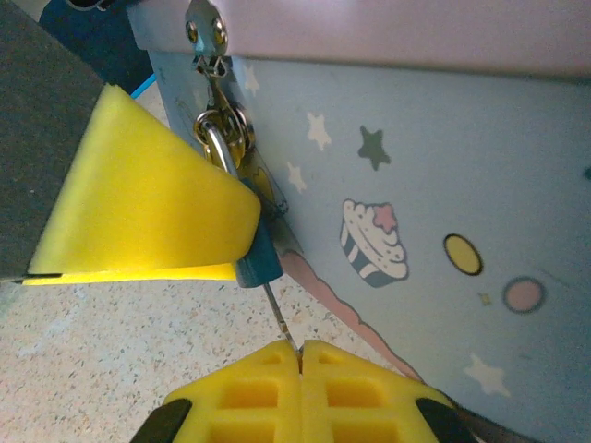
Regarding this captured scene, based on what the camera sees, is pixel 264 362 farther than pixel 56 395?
No

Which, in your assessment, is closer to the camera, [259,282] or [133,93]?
[259,282]

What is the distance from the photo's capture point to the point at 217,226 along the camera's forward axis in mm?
74

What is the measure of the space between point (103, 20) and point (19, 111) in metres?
0.658

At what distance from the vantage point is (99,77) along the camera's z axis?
0.062 meters

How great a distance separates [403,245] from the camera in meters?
0.060

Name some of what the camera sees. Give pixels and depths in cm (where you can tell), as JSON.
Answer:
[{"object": "speckled table", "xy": [83, 369], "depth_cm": 24.8}, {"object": "key", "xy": [279, 317]}, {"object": "tin", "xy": [434, 184], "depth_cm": 5.1}, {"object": "padlock", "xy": [256, 261], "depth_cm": 8.5}]

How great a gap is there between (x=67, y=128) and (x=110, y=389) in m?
0.219

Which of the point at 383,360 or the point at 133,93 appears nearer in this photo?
the point at 383,360

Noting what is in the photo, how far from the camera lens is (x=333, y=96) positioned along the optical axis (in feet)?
0.195

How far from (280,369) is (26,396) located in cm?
28.7

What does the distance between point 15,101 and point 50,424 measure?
25.8 cm

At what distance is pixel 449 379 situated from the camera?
2.55 inches

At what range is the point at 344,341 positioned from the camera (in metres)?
0.169

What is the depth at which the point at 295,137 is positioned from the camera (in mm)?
73

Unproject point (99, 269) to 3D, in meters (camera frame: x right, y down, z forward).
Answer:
(-0.033, 0.007, 0.061)

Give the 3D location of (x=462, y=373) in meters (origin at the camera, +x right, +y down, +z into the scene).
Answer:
(0.028, 0.025, 0.061)

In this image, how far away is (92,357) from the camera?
0.251 metres
